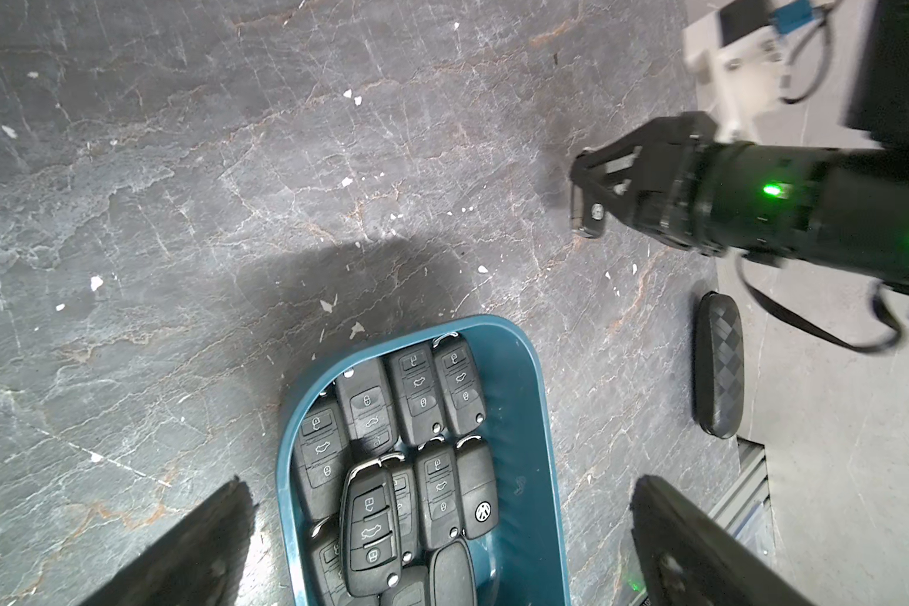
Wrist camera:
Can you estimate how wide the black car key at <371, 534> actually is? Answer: approximately 3.2 centimeters
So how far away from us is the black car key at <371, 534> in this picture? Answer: approximately 22.2 centimeters
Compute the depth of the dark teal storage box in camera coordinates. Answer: approximately 29.4 centimeters
